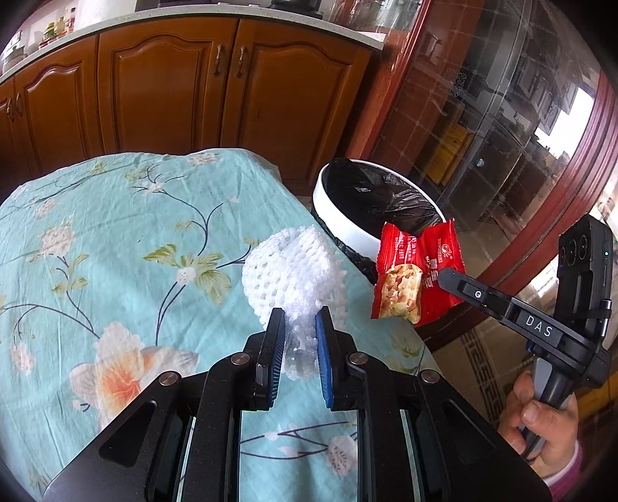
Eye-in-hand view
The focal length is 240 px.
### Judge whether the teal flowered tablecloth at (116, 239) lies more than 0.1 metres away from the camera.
yes

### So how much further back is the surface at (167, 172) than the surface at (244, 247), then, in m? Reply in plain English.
The surface at (167, 172) is farther from the camera than the surface at (244, 247) by 0.053 metres.

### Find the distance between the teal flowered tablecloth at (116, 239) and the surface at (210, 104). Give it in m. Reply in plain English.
The segment joining the teal flowered tablecloth at (116, 239) and the surface at (210, 104) has a length of 0.634 metres.

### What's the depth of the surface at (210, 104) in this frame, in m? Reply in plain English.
The surface at (210, 104) sits 0.618 metres from the camera.

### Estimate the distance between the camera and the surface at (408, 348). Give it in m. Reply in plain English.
Along the camera's viewing axis, the surface at (408, 348) is 0.190 metres out.

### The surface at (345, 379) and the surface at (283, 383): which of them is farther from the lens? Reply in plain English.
Measured from the camera, the farther of the surface at (345, 379) and the surface at (283, 383) is the surface at (283, 383).

